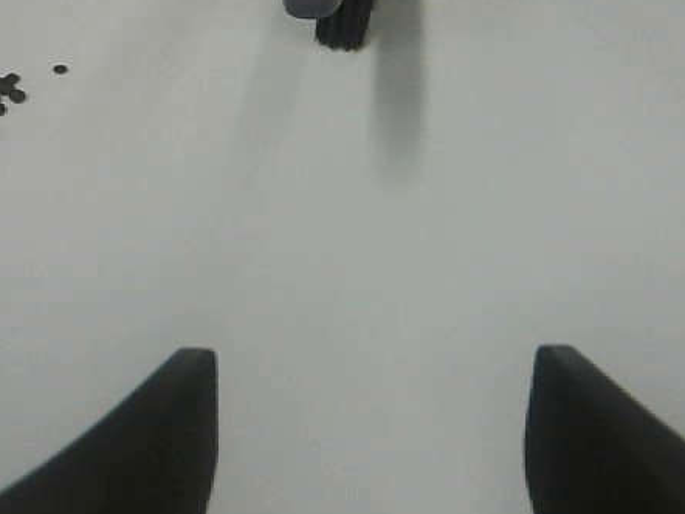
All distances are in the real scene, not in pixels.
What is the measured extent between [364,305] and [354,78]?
17.3 centimetres

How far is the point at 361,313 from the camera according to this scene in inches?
15.49

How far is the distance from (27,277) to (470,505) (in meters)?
0.251

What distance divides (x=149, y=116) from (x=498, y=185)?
21.8cm

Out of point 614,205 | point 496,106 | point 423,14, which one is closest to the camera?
point 614,205

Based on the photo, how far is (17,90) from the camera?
0.499 meters

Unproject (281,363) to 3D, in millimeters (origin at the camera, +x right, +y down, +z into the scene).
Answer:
(-29, 51, 380)

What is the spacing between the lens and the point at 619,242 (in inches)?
16.20

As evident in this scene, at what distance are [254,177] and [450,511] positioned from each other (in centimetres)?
21.3

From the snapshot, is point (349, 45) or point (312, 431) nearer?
point (312, 431)

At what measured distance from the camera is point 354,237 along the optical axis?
1.380ft

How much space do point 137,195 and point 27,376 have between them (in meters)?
0.115

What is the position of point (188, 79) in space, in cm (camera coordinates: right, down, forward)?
(-10.0, -11.5, 50.1)

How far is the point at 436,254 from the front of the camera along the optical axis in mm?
412

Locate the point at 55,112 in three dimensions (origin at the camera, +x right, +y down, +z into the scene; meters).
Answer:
(-0.179, -0.091, 0.487)

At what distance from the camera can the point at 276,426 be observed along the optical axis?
362mm

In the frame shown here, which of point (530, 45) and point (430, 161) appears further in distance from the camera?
point (530, 45)

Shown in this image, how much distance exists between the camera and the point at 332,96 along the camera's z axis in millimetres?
486

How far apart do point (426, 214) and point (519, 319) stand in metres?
0.080

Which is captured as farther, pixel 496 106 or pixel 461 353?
pixel 496 106

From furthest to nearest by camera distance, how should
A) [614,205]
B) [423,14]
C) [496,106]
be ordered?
1. [423,14]
2. [496,106]
3. [614,205]

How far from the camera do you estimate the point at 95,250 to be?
0.424m

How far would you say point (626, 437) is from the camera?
3.54 inches
